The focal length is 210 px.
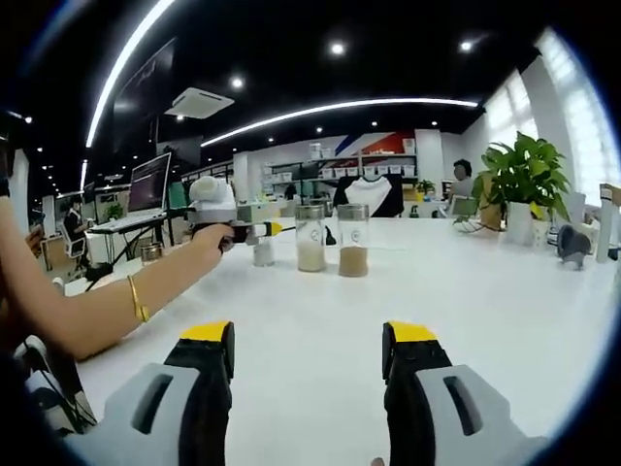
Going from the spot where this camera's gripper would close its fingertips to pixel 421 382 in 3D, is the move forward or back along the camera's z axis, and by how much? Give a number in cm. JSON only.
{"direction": "back", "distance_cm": 7.8}

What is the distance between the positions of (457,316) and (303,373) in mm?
191

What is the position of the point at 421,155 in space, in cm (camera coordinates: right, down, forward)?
(272.1, -185.7, 414.4)

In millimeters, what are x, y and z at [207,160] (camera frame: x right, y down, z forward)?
(-2900, -2075, 5119)

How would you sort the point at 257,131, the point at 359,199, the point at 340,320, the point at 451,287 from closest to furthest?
the point at 340,320 < the point at 451,287 < the point at 359,199 < the point at 257,131

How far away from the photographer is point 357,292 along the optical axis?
0.29 metres

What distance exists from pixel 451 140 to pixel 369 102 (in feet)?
8.48

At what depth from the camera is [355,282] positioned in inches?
12.81

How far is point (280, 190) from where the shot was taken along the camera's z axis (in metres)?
5.50

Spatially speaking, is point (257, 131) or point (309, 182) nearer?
point (309, 182)

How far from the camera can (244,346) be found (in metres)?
0.18

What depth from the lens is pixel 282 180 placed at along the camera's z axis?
17.823 ft

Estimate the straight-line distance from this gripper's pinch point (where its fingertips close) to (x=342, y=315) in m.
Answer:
0.12

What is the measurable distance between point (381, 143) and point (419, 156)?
1.07 meters

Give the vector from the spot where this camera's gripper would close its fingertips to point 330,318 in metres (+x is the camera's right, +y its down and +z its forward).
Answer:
(0.015, 0.047, 0.102)

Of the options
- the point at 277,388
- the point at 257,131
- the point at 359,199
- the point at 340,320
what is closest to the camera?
the point at 277,388

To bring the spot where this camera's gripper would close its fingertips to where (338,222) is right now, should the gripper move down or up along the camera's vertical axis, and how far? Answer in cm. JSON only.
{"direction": "up", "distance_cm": 7.3}

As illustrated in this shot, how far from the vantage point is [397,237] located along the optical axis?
608 millimetres

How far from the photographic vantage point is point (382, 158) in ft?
15.18

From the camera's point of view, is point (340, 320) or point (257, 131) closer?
point (340, 320)

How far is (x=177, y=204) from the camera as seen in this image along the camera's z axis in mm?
1584

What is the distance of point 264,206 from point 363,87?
2.94 metres

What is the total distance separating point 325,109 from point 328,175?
206.0 cm

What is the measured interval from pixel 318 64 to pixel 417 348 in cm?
346.0

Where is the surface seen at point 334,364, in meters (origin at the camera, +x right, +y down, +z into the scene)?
(0.023, 0.117, 0.155)

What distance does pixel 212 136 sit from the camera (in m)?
4.53

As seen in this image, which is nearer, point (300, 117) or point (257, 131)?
point (300, 117)
